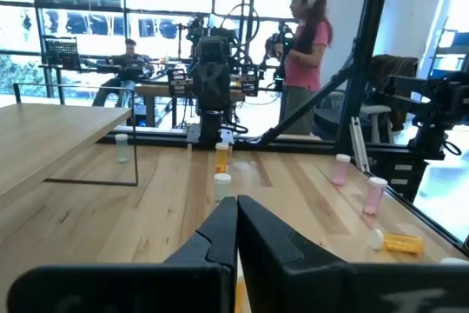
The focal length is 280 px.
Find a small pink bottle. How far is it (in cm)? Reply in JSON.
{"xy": [342, 159], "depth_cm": 57.2}
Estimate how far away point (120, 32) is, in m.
3.701
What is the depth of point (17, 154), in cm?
26.5
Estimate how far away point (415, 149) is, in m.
0.783
